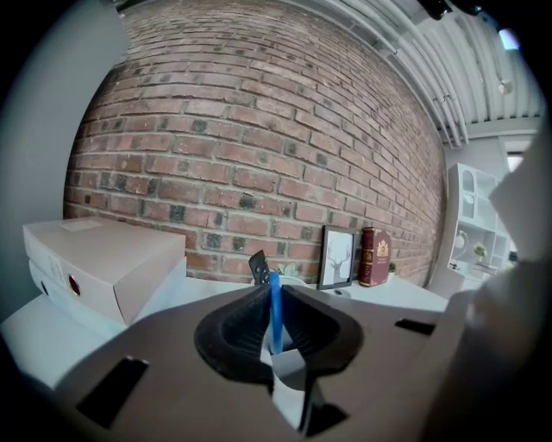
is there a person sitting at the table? no, nobody's there
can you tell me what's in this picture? a gripper is reaching over a white surface in front of a brick wall, with boxes on the left, a framed deer picture and a red book near the middle, and white shelves off to the right.
depth from camera for the point @ column 276, row 316
I need it in meters. Approximately 0.094 meters.
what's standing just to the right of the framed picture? a dark red book
